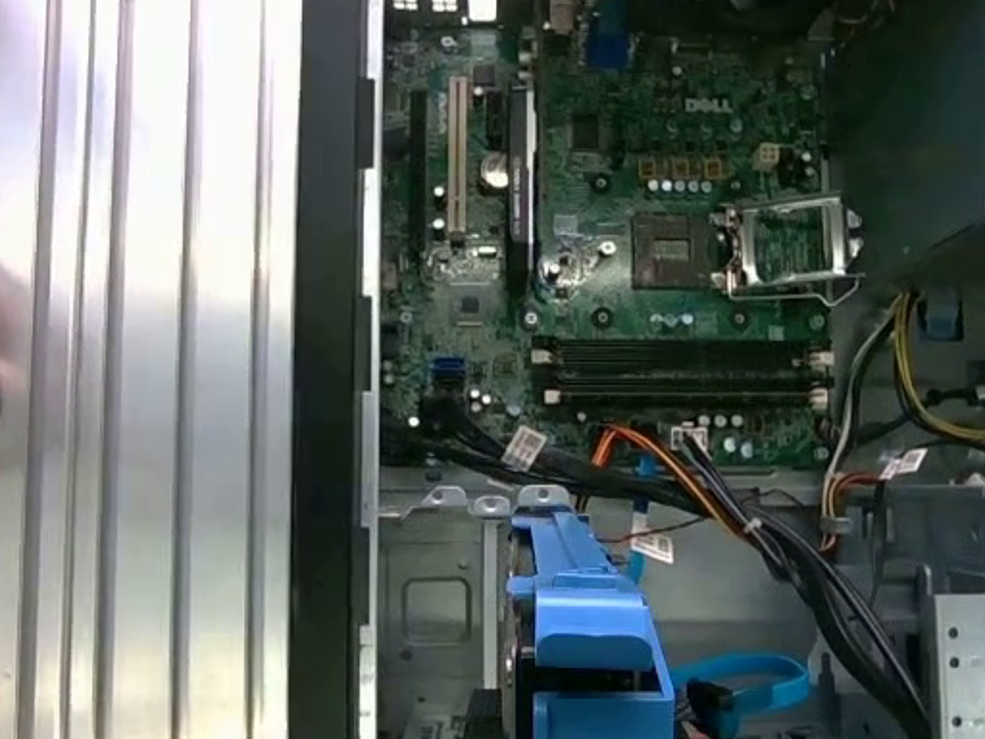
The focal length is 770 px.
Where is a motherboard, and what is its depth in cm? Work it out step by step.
Position in the image: (610, 208)
Edge pixels: (591, 442), (625, 20)
Size in the image = √((625 − 591)² + (442 − 20)²) = 423 px
Actual size ≈ 21.8 cm
Depth = focal length × actual size ÷ size in the image = 770 × 21.8 ÷ 423 = 39.7 cm
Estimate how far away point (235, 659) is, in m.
0.407
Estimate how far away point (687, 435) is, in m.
0.383
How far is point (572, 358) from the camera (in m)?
0.401
